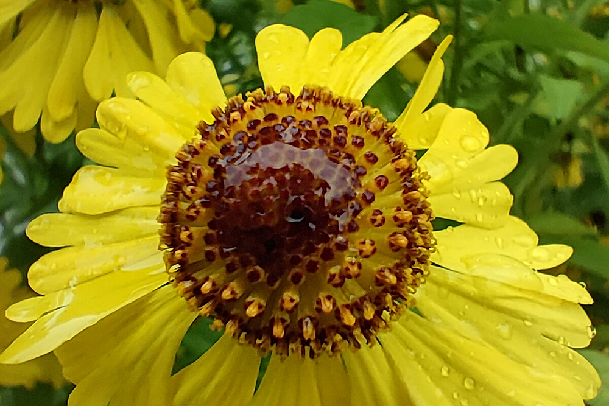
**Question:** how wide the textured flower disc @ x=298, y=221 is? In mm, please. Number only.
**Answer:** 19

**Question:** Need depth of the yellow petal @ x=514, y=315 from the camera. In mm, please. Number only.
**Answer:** 79

